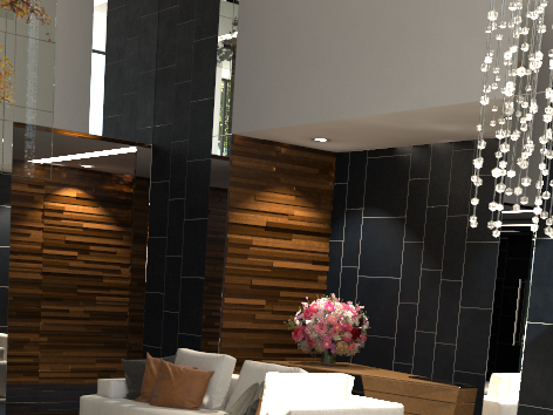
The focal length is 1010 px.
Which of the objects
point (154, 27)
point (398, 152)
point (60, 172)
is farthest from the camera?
point (60, 172)

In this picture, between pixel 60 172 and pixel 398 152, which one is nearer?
pixel 398 152

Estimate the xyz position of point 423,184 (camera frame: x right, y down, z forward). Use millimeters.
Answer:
(1338, -185, 9538)

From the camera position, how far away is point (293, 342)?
10.1 meters

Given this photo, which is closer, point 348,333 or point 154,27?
point 348,333

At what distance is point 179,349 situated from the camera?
28.0ft

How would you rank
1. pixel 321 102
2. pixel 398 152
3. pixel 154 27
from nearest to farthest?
pixel 321 102 < pixel 398 152 < pixel 154 27

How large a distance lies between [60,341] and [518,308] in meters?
7.78

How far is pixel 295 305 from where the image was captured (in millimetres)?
10155

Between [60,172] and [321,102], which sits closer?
[321,102]

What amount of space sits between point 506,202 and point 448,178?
2.18 m

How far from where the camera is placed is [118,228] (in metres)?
13.8

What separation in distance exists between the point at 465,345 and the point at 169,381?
2690 mm

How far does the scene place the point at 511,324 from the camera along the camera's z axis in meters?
6.97

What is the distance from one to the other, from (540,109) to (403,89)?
4.27 ft

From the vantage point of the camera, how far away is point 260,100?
942 centimetres

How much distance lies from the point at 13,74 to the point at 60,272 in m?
4.82

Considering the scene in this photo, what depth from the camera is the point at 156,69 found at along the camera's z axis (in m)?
10.8

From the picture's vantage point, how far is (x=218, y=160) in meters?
9.84

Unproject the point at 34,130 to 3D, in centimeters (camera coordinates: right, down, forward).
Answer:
(-206, -63, 896)

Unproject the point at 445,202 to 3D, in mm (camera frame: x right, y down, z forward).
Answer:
(1508, -29, 9301)

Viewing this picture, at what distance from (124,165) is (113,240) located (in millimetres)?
1311

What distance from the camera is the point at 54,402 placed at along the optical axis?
11.1 metres
